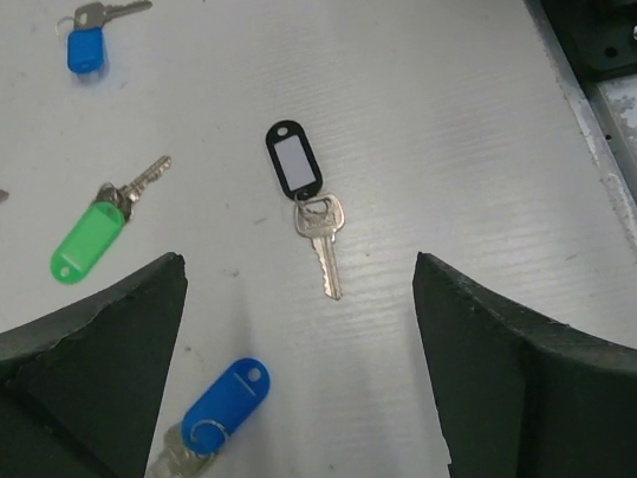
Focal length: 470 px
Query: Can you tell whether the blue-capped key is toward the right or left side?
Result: Left
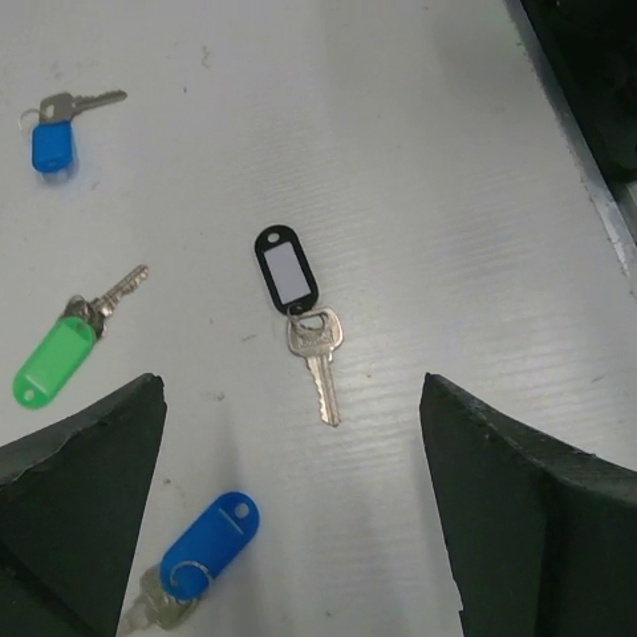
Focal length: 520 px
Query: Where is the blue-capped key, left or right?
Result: Left
